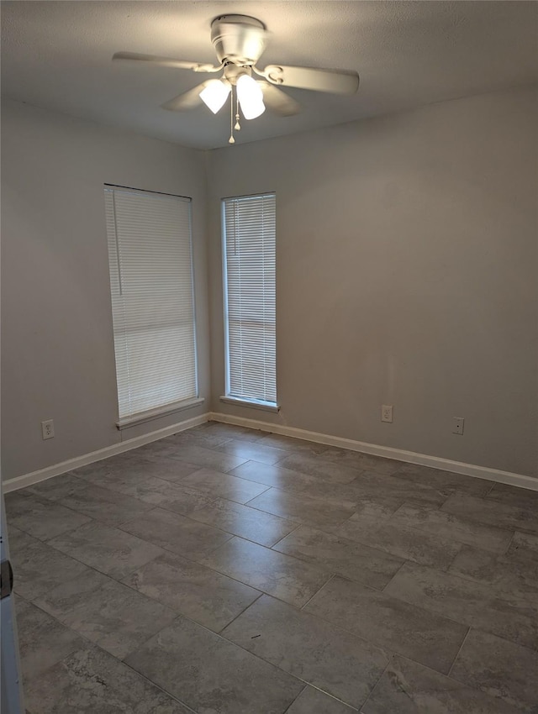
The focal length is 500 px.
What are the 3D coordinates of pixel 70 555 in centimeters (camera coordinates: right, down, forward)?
(-98, 98, 246)

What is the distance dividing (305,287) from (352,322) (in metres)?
0.48

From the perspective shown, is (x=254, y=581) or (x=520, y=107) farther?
(x=520, y=107)

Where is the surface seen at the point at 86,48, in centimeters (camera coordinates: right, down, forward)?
(-84, -142, 229)

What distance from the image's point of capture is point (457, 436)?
337cm

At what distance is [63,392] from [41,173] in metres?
1.44

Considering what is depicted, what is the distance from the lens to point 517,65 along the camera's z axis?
2574mm

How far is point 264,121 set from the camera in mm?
3418

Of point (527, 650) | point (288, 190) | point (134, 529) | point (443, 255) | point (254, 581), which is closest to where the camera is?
point (527, 650)

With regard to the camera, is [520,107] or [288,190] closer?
[520,107]

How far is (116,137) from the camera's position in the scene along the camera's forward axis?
3.58m

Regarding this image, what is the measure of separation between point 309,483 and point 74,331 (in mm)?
1914

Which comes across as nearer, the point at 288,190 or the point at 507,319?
the point at 507,319

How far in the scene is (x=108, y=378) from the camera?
3.72m

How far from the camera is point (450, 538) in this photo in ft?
8.43

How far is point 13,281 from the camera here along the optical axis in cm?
309

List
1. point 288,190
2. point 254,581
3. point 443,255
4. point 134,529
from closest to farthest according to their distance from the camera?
point 254,581, point 134,529, point 443,255, point 288,190

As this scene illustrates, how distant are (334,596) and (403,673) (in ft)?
1.47

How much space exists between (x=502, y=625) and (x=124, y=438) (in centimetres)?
285

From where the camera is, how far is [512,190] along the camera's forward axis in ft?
9.77

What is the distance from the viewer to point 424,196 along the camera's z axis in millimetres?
3291

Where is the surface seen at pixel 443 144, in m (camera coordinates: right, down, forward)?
(1.11, -1.36, 3.18)

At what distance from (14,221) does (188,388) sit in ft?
6.54
